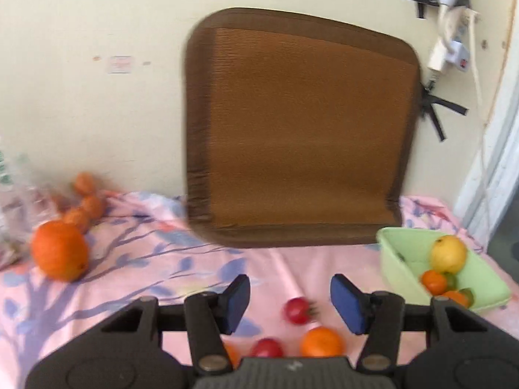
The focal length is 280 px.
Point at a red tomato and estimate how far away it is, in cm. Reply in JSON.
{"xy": [297, 309], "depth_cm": 25.0}
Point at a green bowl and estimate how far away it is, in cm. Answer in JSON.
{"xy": [487, 273], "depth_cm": 33.2}
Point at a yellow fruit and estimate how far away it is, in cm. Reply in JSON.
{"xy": [449, 253], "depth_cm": 35.5}
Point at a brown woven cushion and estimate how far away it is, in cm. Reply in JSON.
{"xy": [302, 128], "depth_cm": 39.5}
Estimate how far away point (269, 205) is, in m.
0.432
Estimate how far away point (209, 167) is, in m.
0.386
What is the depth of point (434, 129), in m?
0.496
